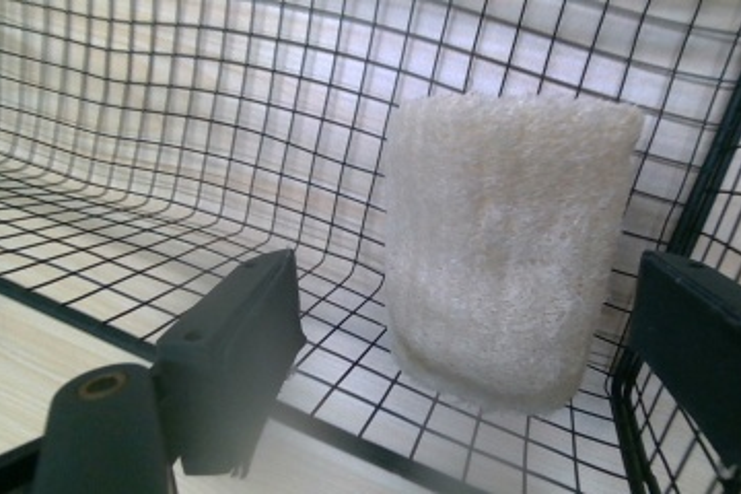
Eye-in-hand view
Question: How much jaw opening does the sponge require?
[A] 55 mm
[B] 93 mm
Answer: A

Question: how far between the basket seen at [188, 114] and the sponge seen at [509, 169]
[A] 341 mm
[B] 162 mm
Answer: B

